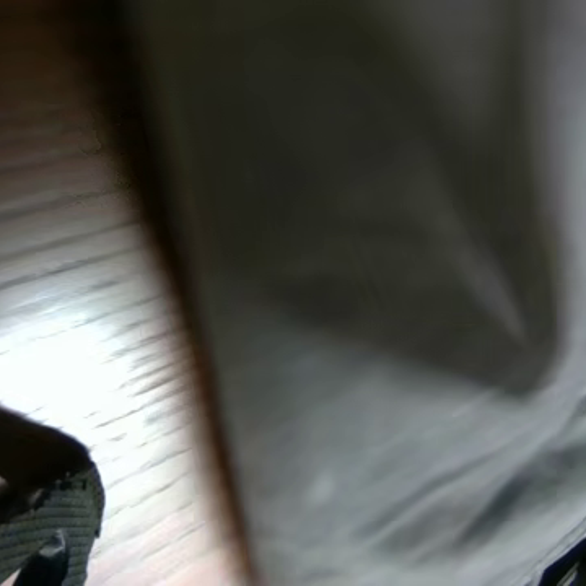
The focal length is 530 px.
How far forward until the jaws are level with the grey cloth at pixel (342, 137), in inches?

1.1

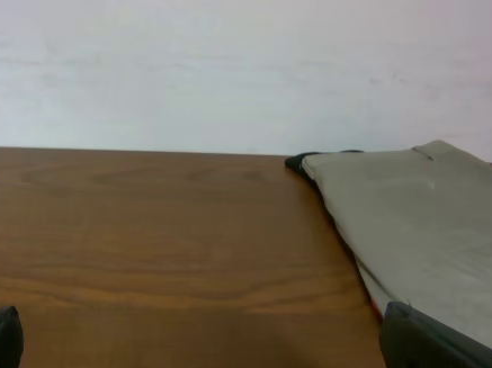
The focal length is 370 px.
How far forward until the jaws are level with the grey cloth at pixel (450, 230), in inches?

9.5

